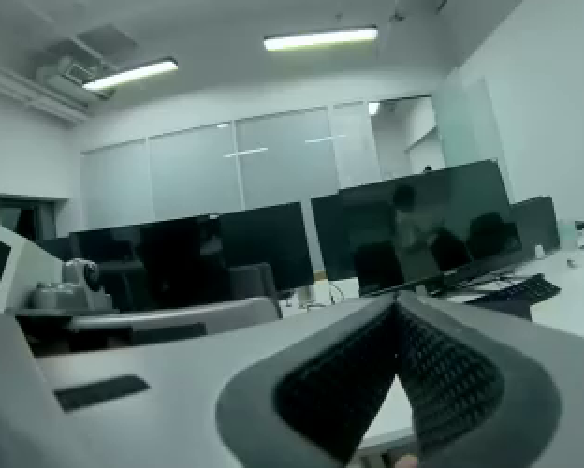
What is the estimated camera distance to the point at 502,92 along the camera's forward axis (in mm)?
1853

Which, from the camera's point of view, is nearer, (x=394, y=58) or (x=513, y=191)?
(x=513, y=191)

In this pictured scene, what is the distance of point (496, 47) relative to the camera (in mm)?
1733

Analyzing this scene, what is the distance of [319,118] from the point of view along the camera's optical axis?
3.183 m

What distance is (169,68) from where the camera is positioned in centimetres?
268.4

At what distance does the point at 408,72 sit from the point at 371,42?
2.128 ft

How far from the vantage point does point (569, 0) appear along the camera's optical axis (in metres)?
0.776

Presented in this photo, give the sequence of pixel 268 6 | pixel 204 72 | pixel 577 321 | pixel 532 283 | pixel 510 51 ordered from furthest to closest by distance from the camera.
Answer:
pixel 204 72 → pixel 268 6 → pixel 510 51 → pixel 532 283 → pixel 577 321

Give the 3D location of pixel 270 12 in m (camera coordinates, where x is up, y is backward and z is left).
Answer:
(2.589, -2.854, 0.464)

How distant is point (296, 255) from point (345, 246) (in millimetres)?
213

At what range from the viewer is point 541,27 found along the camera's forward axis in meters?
1.113

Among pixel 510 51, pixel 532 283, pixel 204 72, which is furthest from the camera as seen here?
pixel 204 72

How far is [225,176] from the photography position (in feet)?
11.153

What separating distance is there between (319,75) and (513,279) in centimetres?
315.7

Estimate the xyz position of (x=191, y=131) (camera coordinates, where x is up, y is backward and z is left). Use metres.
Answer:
(1.149, -3.397, 1.259)

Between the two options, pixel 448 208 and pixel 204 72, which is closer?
pixel 448 208

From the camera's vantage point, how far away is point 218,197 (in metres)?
3.438

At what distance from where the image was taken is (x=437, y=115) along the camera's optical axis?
2.945m

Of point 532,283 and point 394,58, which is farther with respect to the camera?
point 394,58

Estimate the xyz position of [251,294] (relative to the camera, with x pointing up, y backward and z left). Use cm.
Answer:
(-21.3, -107.3, 14.4)

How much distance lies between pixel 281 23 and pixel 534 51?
303.7 centimetres

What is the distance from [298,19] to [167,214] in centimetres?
289.7

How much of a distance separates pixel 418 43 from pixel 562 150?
2543mm
